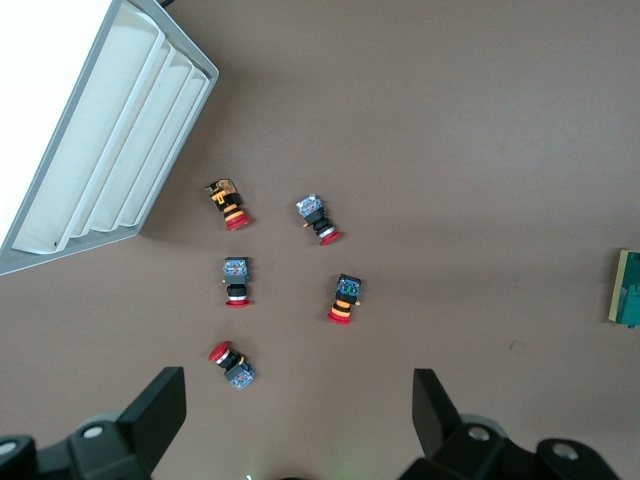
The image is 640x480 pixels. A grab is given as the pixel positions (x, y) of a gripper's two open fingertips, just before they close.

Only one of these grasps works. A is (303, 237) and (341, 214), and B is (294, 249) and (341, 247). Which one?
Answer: A

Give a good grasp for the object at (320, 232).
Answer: [[304, 229], [332, 210]]

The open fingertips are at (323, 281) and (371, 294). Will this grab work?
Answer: Yes

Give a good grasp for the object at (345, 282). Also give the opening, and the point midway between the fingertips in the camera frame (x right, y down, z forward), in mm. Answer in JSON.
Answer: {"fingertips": [[328, 292], [361, 302]], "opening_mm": 57, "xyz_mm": [36, 86, 633]}

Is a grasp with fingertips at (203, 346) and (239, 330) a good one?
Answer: No

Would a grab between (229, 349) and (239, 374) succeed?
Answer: No

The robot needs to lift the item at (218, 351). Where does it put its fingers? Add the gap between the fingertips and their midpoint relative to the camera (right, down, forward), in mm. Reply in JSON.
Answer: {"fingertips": [[221, 371], [247, 352]], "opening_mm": 56, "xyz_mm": [-149, 198, 650]}

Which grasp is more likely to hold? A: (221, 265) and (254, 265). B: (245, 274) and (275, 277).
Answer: A

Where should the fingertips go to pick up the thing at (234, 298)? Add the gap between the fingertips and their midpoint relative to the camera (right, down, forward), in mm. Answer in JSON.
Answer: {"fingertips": [[221, 282], [254, 282]], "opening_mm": 54, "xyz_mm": [-137, 61, 627]}

